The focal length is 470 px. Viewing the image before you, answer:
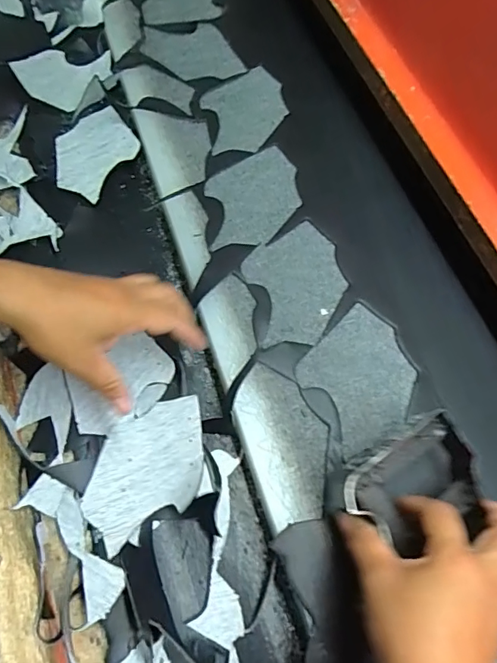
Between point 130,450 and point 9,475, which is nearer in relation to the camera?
point 9,475

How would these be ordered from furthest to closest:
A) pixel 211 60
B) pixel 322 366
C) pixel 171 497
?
pixel 211 60
pixel 322 366
pixel 171 497

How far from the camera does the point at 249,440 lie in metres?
0.409

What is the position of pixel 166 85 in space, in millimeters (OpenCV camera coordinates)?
(-98, -289, 554)

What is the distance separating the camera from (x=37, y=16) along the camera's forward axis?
0.608 meters

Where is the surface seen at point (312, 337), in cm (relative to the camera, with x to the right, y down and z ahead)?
(5.9, 0.6, 45.0)

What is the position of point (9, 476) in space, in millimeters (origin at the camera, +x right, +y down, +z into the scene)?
(-194, 118, 370)

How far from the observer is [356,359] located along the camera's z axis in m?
0.445

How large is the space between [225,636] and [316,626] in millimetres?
74

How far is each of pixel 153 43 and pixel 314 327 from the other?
0.408 metres

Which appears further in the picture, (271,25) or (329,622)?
(271,25)

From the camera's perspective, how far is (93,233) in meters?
0.511

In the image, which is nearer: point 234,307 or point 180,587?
point 180,587

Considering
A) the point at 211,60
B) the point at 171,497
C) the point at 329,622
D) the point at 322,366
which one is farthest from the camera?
the point at 211,60

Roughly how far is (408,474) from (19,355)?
1.168ft

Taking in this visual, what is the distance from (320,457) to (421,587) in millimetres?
135

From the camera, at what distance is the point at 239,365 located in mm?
429

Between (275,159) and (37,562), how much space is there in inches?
17.75

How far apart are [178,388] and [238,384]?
62mm

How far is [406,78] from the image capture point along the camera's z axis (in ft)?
1.606

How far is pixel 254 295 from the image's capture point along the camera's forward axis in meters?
0.463

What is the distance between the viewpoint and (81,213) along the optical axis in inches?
20.25

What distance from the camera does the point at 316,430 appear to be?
41.5 centimetres
